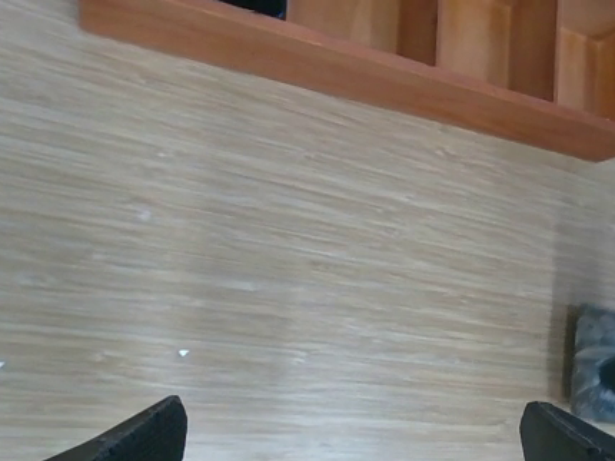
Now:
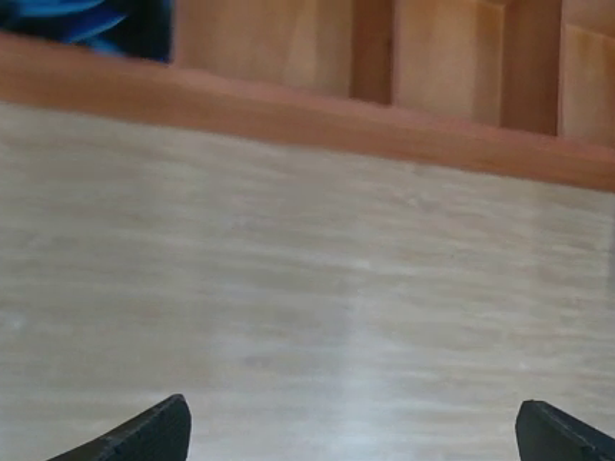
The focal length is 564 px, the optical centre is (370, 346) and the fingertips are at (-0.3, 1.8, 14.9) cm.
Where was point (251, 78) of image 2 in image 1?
[330, 35]
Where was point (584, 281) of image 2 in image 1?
[569, 229]
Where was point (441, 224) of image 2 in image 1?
[460, 172]
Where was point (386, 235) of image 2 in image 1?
[418, 176]
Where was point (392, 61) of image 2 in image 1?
[437, 32]
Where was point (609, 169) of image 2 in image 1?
[591, 133]
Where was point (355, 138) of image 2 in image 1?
[402, 92]
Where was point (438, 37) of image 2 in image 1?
[460, 27]
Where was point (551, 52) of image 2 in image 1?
[548, 38]
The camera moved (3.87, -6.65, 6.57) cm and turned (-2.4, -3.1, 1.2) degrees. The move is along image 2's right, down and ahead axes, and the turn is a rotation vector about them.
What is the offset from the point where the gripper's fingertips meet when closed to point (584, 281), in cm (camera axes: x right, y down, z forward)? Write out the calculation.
In image 1: (569, 229)
Lens distortion: small
With the camera's turn undone = (569, 229) rotated by (2.4, 3.1, -1.2) degrees = (603, 197)
Shift in y = 197 − 281 = -84 px
Pixels from centre = 197 − 346 = -149 px
Depth = (focal length × move down − pixels from centre × move ahead) / shift = (564 × (-6.65) − (-149) × 6.57) / (-84) = (-3750.6 − (-978.93)) / (-84) = -2771.67 / (-84) = 33.0 cm
Right of the camera = (x − centre x) × depth / focal length = (584 − 370) × 33.0 / 564 = 12.5 cm
Down from the camera = (y − centre y) × depth / focal length = (281 − 346) × 33.0 / 564 = -3.8 cm
From the fingertips = (right, down, depth) − fingertips = (12.5, -3.8, 33.0) − (-0.3, 1.8, 14.9) = (12.8, -5.6, 18.1) cm
Would closing now pinch that exact spot? no
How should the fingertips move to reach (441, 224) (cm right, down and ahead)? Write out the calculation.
In image 1: (460, 172)
Lens distortion: small
With the camera's turn undone = (460, 172) rotated by (2.4, 3.1, -1.2) degrees = (489, 142)
Shift in y = 142 − 224 = -82 px
Pixels from centre = 142 − 346 = -204 px
Depth = (focal length × move down − pixels from centre × move ahead) / shift = (564 × (-6.65) − (-204) × 6.57) / (-82) = (-3750.6 − (-1340.28)) / (-82) = -2410.32 / (-82) = 29.4 cm
Right of the camera = (x − centre x) × depth / focal length = (441 − 370) × 29.4 / 564 = 3.7 cm
Down from the camera = (y − centre y) × depth / focal length = (224 − 346) × 29.4 / 564 = -6.4 cm
From the fingertips = (right, down, depth) − fingertips = (3.7, -6.4, 29.4) − (-0.3, 1.8, 14.9) = (4.0, -8.2, 14.5) cm
Would closing now pinch that exact spot? no
